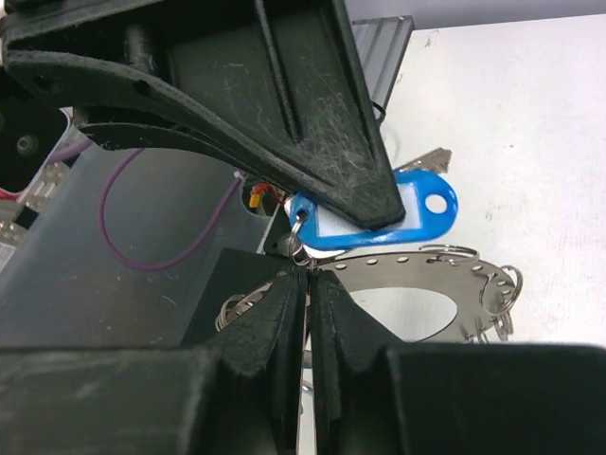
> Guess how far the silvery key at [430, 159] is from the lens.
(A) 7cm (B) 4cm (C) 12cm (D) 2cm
C
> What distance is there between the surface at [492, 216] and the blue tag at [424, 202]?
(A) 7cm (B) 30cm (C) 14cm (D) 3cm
B
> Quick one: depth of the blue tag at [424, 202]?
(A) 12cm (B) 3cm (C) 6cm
A
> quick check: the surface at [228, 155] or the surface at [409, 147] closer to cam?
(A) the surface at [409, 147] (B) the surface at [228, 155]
B
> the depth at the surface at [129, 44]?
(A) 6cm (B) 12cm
B
